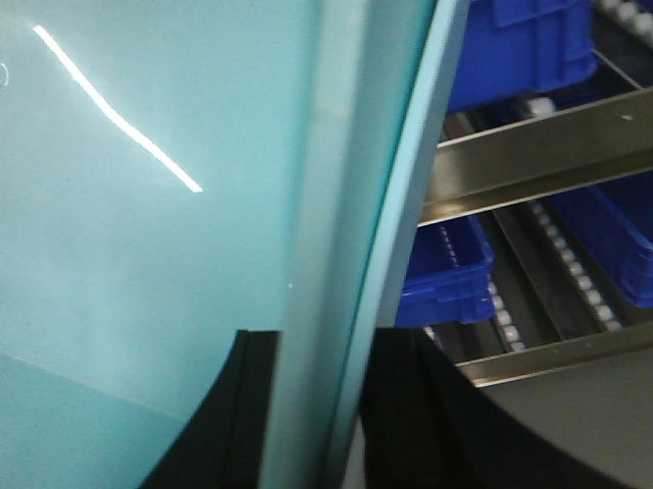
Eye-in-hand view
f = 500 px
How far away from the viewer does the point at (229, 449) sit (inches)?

Its depth is about 2.9 inches.

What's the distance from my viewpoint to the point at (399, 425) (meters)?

That's 0.081 meters.

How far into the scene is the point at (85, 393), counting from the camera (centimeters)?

Somewhere near 21.0 centimeters.

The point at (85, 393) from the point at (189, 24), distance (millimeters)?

152 millimeters

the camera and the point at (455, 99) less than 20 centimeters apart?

Nope

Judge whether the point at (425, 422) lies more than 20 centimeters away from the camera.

Nope

